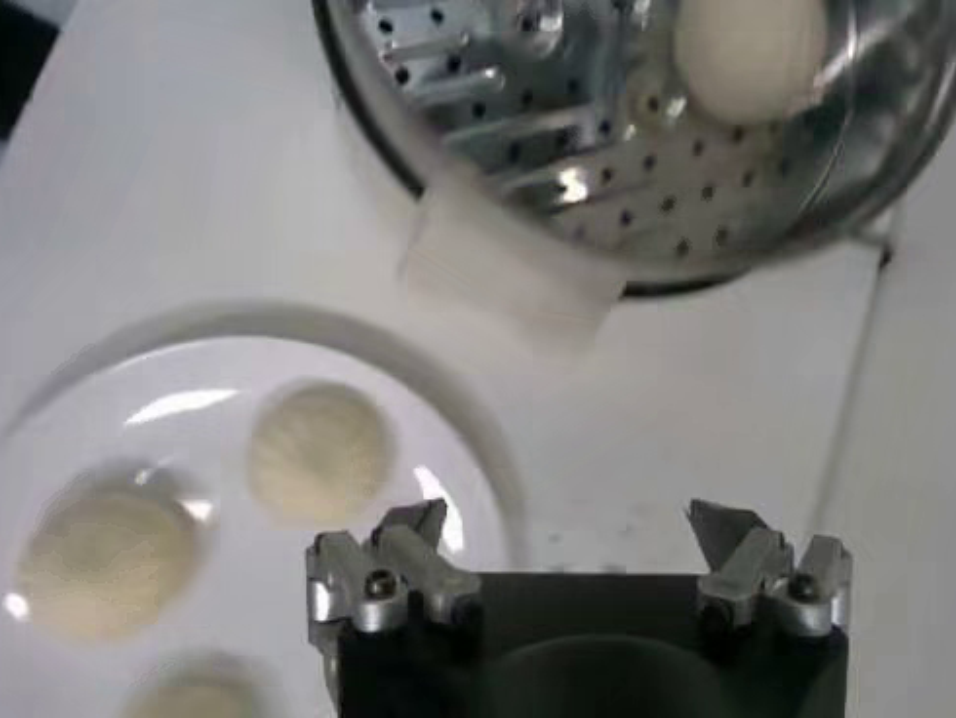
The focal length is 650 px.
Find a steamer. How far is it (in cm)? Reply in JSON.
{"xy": [553, 137], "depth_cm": 31.0}
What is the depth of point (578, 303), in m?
0.259
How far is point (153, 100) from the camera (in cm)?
39.5
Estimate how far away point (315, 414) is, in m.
0.390
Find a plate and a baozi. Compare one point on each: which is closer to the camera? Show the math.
Plate: at (164, 373), depth ≈ 36.9 cm
Baozi: at (748, 57), depth ≈ 30.2 cm
Depths: 30.2 < 36.9
Closer: baozi
